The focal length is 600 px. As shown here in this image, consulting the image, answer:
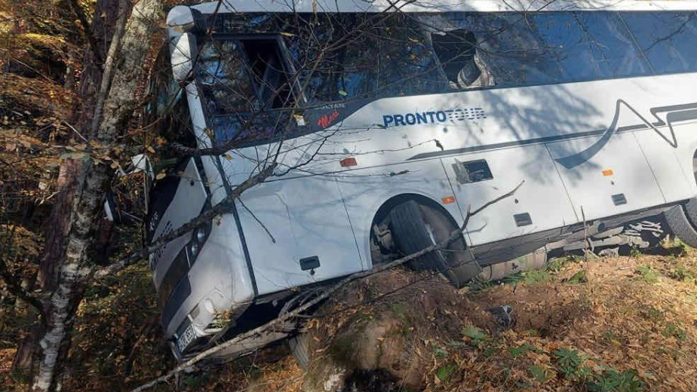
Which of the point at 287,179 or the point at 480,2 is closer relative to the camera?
the point at 287,179

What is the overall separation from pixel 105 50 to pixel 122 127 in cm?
182

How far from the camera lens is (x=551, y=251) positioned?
8.95m

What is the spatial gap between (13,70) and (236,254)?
7.38m

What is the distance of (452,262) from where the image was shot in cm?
710

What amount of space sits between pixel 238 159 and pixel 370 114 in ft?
5.45

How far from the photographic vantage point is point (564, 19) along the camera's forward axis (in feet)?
27.9

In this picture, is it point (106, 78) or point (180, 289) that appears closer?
point (106, 78)

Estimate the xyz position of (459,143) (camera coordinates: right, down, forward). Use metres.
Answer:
(1.33, -0.63, 7.24)

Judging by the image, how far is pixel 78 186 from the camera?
406 centimetres

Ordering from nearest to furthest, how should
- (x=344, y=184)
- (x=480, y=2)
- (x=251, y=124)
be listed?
1. (x=251, y=124)
2. (x=344, y=184)
3. (x=480, y=2)

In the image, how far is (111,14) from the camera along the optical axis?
22.1 feet

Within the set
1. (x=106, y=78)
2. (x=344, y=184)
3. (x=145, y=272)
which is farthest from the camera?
(x=145, y=272)

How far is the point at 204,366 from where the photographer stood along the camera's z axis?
6.80 meters

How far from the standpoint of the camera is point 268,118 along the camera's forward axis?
580 centimetres

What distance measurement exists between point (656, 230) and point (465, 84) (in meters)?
4.22

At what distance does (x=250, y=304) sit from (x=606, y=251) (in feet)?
20.9

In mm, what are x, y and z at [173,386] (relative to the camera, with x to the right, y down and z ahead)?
(-2197, 2388, 7612)

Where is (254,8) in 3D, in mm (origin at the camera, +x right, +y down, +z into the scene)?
(-981, -1961, 6318)

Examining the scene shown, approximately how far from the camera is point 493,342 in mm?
5628

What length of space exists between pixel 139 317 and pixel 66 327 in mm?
6353

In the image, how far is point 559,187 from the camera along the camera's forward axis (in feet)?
25.7

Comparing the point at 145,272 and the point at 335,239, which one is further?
the point at 145,272
